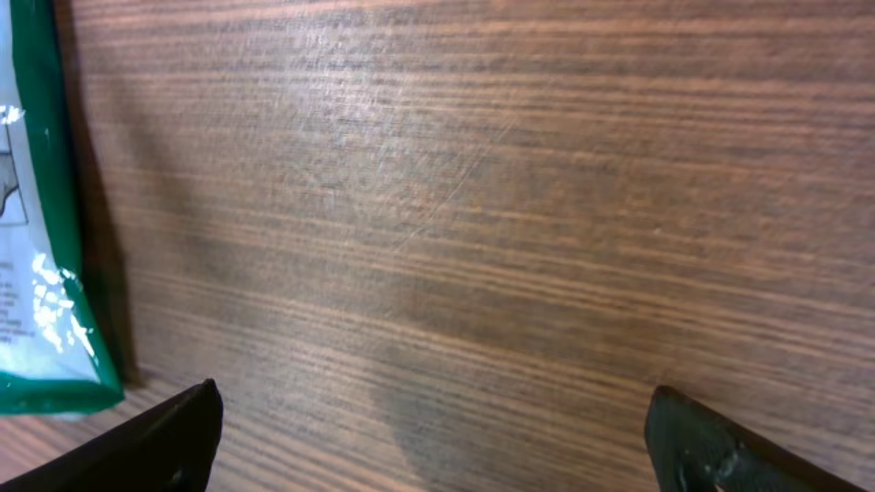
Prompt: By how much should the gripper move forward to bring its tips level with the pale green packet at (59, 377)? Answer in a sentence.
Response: The forward offset of the pale green packet at (59, 377) from the gripper's fingertips along the approach axis is 0.06 metres.

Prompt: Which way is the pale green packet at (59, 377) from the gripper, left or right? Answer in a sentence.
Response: Relative to my fingers, the pale green packet at (59, 377) is on my left.

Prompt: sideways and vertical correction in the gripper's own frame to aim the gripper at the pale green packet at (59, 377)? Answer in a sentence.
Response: The sideways and vertical offset from the gripper's axis to the pale green packet at (59, 377) is 0.14 metres to the left and 0.04 metres down.

